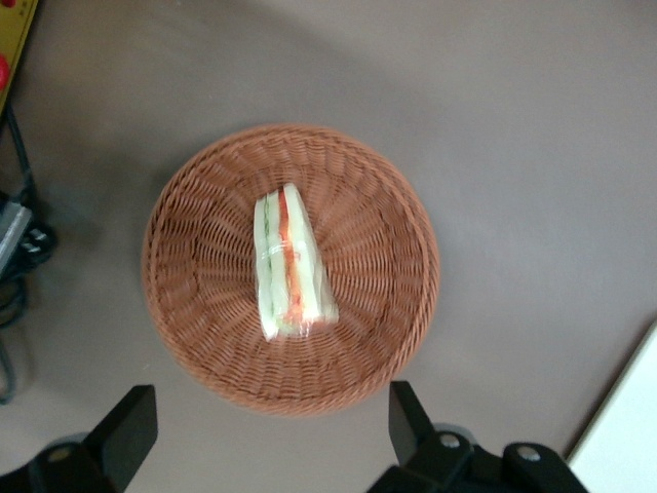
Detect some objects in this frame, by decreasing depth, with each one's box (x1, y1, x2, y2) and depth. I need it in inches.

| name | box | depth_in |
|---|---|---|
| white board | [569, 324, 657, 493] | 18.5 |
| brown wicker basket | [143, 124, 439, 416] | 16.6 |
| wrapped sandwich | [254, 184, 338, 340] | 12.8 |

